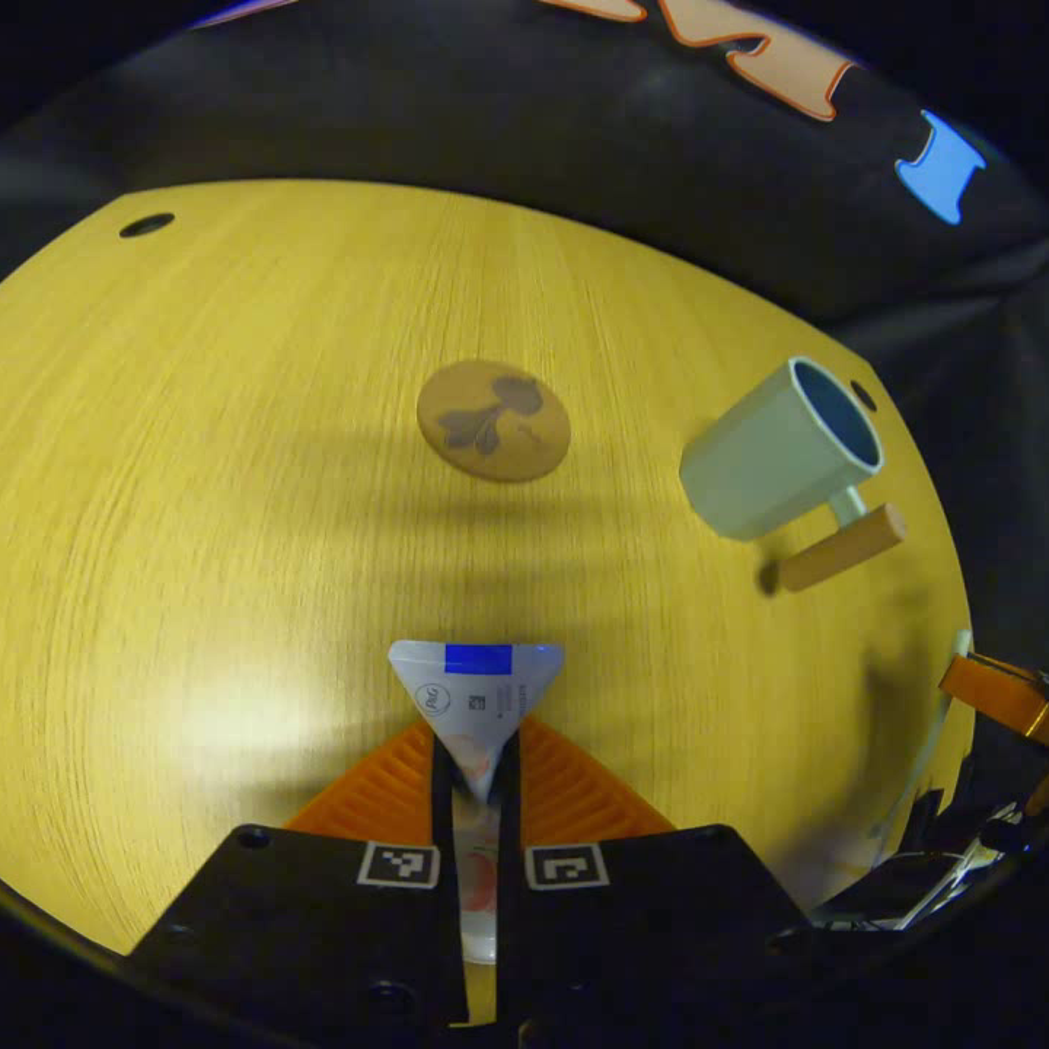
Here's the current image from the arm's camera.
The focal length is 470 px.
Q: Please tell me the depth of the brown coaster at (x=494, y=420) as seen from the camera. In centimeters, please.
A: Roughly 23.3 centimeters from the viewpoint.
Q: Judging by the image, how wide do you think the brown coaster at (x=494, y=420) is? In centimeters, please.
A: Around 8.2 centimeters across.
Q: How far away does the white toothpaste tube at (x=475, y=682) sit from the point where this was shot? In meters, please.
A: Depth: 0.122 meters.
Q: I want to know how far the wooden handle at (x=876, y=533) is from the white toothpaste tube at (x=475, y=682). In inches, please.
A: 7.2 inches or so.
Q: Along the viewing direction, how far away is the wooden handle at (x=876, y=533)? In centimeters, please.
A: Depth: 15.2 centimeters.
